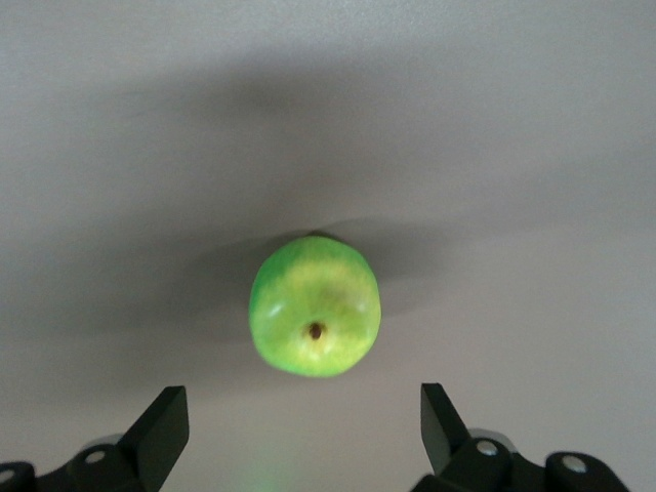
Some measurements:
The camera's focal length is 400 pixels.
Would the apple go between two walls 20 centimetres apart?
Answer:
yes
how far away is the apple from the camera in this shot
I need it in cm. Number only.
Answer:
20.9
